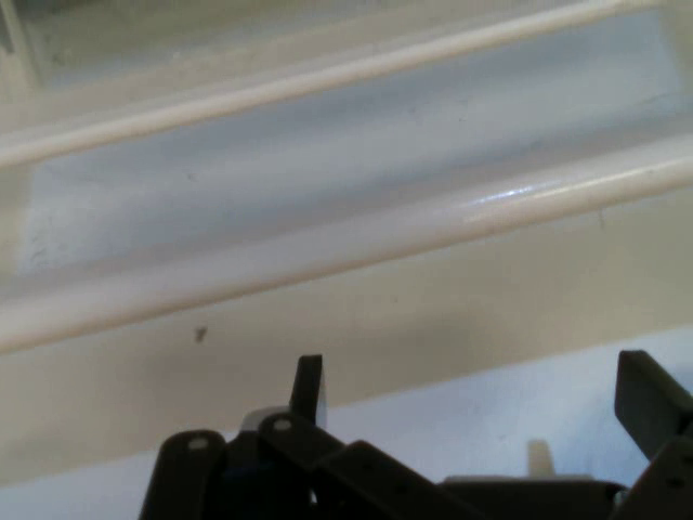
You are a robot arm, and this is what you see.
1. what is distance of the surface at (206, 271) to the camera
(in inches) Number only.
7
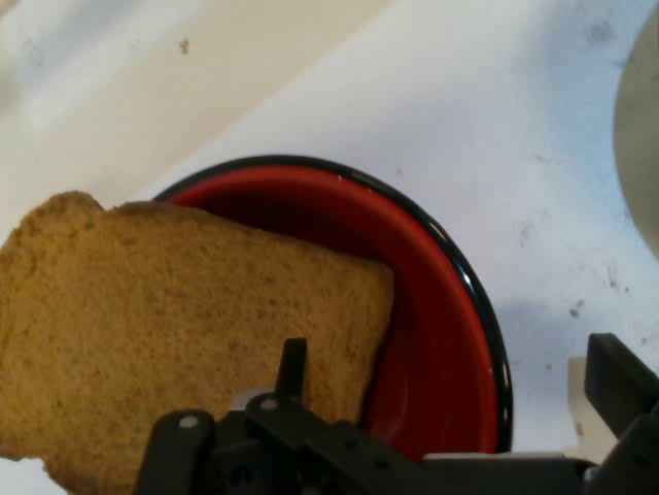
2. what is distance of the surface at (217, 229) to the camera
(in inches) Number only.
8
